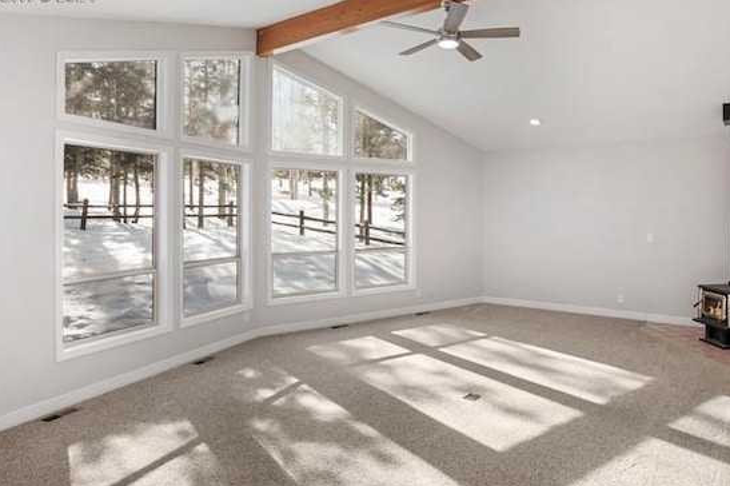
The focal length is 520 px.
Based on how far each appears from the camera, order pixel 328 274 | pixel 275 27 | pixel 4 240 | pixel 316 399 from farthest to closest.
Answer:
pixel 328 274
pixel 275 27
pixel 316 399
pixel 4 240

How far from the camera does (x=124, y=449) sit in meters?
3.24

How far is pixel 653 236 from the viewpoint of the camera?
7.13 meters

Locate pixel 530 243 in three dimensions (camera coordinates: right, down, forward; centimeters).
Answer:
(263, 1, 826)

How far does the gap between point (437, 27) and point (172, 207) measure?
3170 millimetres

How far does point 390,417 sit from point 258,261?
9.44ft

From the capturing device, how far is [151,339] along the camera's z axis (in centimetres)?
476

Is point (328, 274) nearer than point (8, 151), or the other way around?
point (8, 151)

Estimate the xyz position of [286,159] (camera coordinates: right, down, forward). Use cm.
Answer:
(-97, -102, 633)

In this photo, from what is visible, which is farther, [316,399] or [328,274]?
[328,274]

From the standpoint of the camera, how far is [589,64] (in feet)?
17.7

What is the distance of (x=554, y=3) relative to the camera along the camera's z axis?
453 cm

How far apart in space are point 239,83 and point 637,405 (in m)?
4.99

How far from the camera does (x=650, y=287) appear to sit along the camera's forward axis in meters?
7.18

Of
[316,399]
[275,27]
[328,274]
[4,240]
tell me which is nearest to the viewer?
[4,240]

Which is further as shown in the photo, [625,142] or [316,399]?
[625,142]

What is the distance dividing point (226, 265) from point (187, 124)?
1.57m

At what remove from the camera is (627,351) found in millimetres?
5642

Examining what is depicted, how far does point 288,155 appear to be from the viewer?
6.35 m

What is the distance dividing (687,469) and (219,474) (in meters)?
2.75

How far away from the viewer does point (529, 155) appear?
824 cm

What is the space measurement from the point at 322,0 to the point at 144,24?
1.59m

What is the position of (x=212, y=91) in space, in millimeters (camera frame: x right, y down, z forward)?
(-1610, -1601, 5438)
